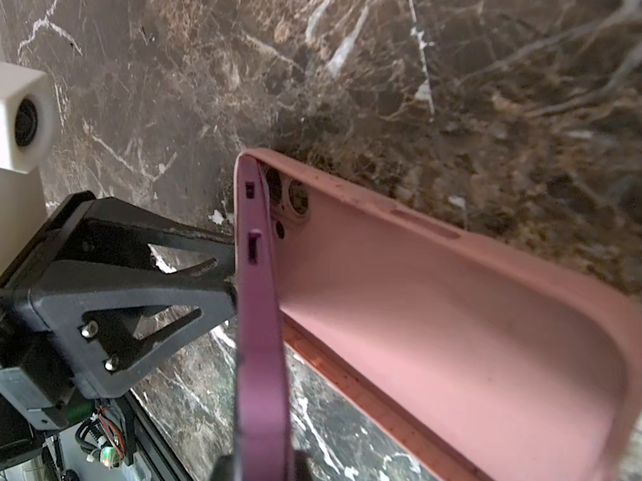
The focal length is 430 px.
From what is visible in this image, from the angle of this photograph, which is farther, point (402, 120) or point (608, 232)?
point (402, 120)

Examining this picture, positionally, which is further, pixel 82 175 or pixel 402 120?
pixel 82 175

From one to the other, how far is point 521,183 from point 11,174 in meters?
0.187

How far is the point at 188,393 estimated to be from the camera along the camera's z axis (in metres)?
0.299

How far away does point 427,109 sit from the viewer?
13.1cm

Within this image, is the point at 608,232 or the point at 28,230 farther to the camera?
the point at 28,230

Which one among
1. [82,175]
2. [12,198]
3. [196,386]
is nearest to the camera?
[12,198]

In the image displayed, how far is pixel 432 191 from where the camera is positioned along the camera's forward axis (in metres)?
0.135

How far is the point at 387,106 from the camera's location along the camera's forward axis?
0.139 metres

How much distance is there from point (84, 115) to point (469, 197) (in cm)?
32.8

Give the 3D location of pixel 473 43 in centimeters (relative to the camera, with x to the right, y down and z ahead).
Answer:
(3.9, -4.9, 11.8)

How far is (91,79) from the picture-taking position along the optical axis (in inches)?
12.05

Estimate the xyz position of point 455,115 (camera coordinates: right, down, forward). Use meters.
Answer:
(0.037, -0.033, 0.126)

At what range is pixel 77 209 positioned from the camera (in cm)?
19.8

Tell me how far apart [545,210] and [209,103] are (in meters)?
0.154

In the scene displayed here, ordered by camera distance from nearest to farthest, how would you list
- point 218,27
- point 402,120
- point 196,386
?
point 402,120 < point 218,27 < point 196,386

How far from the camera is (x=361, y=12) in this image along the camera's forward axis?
0.139m

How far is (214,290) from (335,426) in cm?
7.7

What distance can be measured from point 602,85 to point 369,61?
63 millimetres

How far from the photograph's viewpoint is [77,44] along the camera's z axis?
0.316m

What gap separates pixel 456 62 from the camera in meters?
0.122

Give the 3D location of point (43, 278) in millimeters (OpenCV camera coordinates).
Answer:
(-115, 15, 162)

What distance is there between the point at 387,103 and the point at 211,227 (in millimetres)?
126
